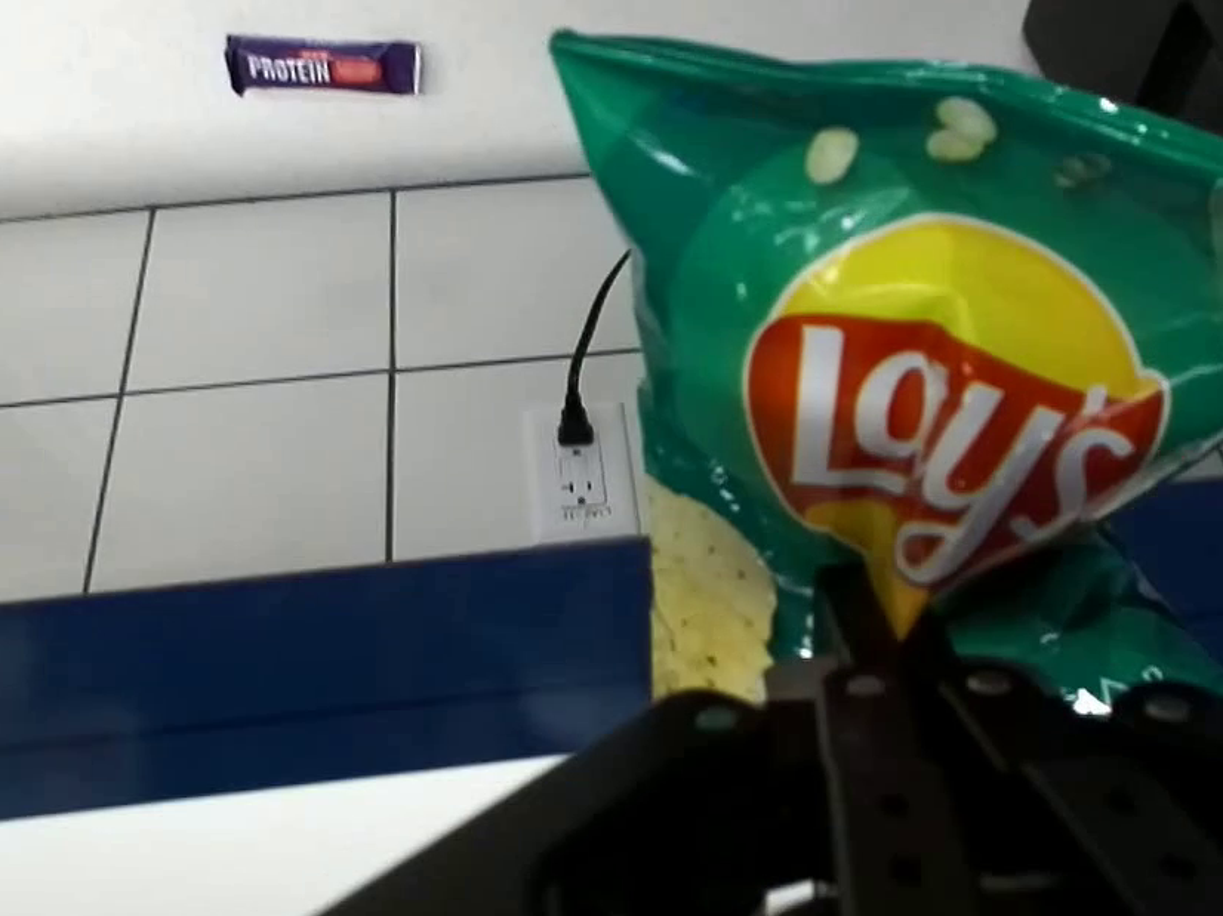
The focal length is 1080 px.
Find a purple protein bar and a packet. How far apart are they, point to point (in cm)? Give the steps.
Purple protein bar: at (324, 68), depth: about 83.3 cm
Packet: at (1047, 224), depth: about 13.6 cm
Gap across the image: about 44.2 cm
Depth gap = 83.3 - 13.6 = 69.7 cm
Total distance = sqrt(gap across the image^2 + depth gap^2) = sqrt(44.2^2 + 69.7^2) = 82.5 cm
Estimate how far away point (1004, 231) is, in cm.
13.5
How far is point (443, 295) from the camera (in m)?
0.886
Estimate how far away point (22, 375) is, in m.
0.845
